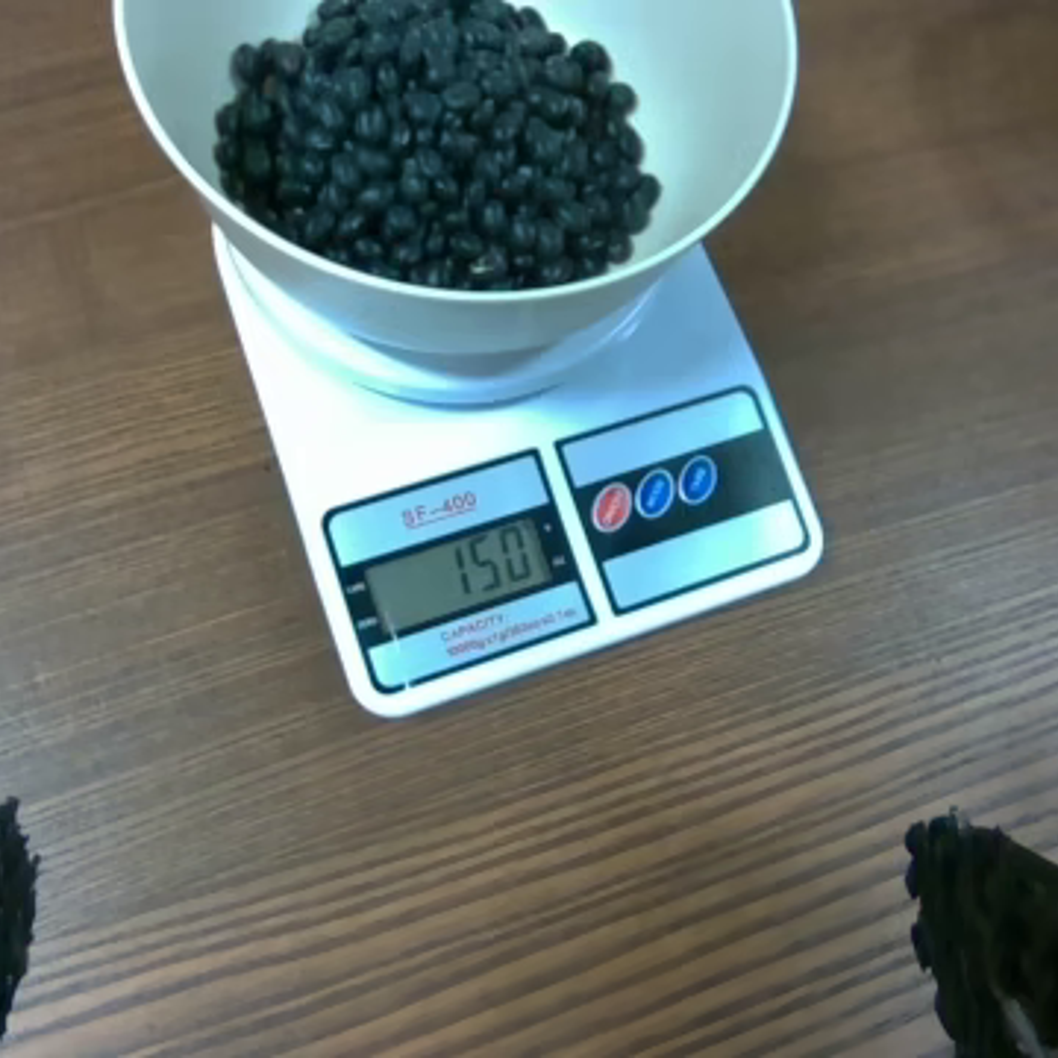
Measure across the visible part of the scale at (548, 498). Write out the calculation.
Physical span ≈ 15.0 cm
Opposite edges: (288, 482), (740, 331)
Span in pixels = √((740 - 288)² + (482 - 331)²) = 477 px
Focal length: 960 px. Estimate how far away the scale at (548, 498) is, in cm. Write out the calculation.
Depth = focal length · physical span / span in pixels = 960 · 15.0 / 477 = 30.2 cm
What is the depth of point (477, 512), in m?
0.282
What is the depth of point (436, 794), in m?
0.278
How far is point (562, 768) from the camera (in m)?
0.284
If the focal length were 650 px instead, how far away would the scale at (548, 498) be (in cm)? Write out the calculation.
Depth = focal length · physical span / span in pixels = 650 · 15.0 / 477 = 20.4 cm
